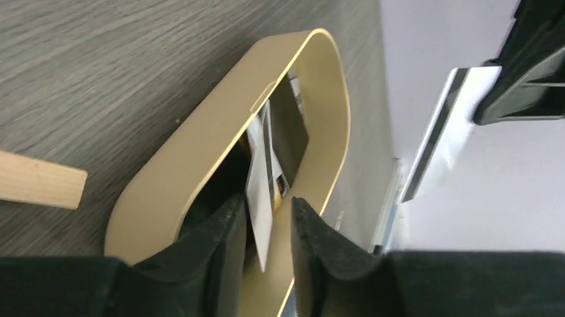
**Estimate from the photo: is the oval wooden tray at pixel column 158, row 195 within 90mm of the gripper's fingertips in a straight line?
Options: Yes | No**
Yes

**If the oval wooden tray at pixel column 158, row 195 is your reference, is the white credit card at pixel column 469, row 81 up or down in this image?
Options: down | up**
up

**Keeping the white credit card at pixel column 469, row 81 where it is, which way must the oval wooden tray at pixel column 158, row 195 be moved to reach it, right or left?
Options: left | right**
right

